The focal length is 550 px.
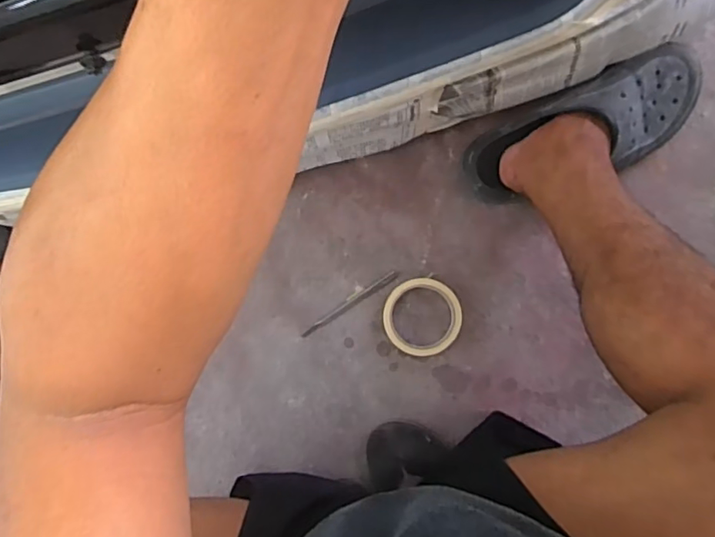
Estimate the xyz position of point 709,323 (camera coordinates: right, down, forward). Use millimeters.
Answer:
(285, 45, 449)

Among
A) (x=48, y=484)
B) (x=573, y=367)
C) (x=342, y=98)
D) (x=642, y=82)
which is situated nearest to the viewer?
(x=48, y=484)

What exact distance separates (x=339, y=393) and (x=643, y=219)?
0.401 metres

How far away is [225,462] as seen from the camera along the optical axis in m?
0.702

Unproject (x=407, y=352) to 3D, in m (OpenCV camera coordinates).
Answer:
(0.063, 0.106, 0.691)

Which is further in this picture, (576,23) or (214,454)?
(214,454)

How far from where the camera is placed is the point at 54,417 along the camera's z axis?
0.675 ft

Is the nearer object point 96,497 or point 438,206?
point 96,497

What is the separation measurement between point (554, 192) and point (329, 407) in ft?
1.230

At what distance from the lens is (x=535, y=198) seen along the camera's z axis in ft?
2.008

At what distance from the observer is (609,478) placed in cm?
44.4

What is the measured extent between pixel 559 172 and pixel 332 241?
28.7cm

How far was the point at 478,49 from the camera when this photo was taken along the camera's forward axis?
51.5 cm

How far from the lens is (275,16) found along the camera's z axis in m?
0.144

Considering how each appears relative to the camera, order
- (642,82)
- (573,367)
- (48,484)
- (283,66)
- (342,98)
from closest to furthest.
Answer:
(283,66), (48,484), (342,98), (642,82), (573,367)

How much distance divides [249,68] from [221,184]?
0.039m

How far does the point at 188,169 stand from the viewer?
0.544 ft

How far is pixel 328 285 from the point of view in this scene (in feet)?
2.337

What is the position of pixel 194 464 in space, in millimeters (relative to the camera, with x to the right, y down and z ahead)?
(-212, 254, 707)

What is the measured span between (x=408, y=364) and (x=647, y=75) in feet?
1.438

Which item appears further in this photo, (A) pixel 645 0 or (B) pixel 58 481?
(A) pixel 645 0

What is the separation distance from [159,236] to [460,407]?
57.9 centimetres

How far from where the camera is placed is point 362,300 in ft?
2.311
